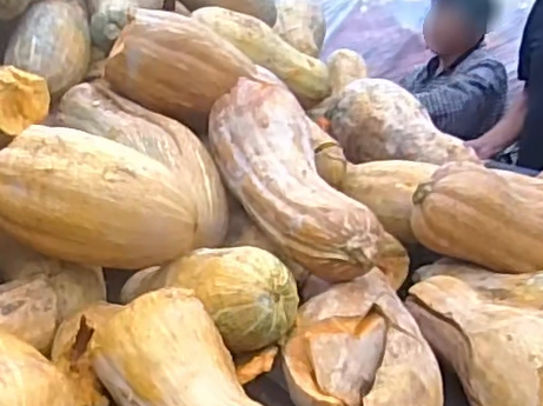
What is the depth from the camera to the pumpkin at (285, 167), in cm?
80.1
